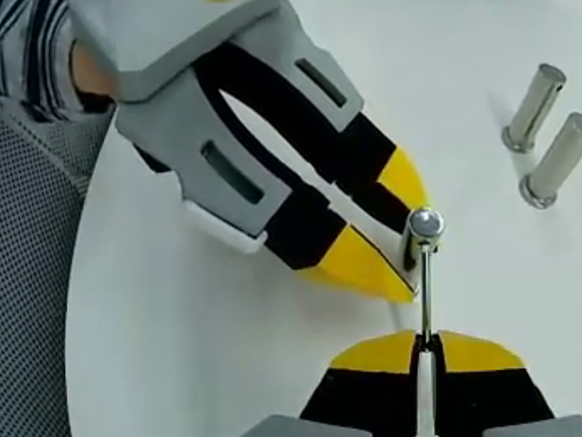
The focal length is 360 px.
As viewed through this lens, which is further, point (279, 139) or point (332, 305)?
point (279, 139)

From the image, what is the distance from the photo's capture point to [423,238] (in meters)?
0.115

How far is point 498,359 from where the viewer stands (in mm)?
80

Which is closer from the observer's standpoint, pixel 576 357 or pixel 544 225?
pixel 576 357

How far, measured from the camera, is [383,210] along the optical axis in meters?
0.145

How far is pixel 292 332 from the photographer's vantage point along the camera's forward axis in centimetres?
16.5

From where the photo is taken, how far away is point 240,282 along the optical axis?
181 mm

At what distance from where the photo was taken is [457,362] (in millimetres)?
85

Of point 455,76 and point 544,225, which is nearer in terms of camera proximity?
point 544,225

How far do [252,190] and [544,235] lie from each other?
0.167 meters

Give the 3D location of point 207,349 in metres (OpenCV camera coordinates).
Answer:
(-0.045, 0.064, 0.165)

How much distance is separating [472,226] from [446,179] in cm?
3.5

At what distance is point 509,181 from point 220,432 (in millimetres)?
218

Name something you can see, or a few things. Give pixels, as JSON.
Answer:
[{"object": "thin cotter pin", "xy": [423, 288]}]

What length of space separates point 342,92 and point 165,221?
0.130 metres

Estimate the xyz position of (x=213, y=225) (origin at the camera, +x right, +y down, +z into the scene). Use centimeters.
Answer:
(-2.6, 0.3, 11.7)

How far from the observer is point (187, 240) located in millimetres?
197

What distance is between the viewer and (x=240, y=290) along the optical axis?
0.586 feet
